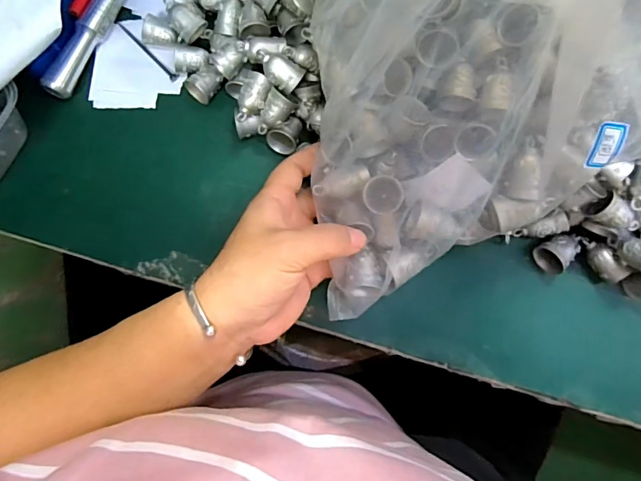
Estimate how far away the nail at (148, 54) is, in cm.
38.4
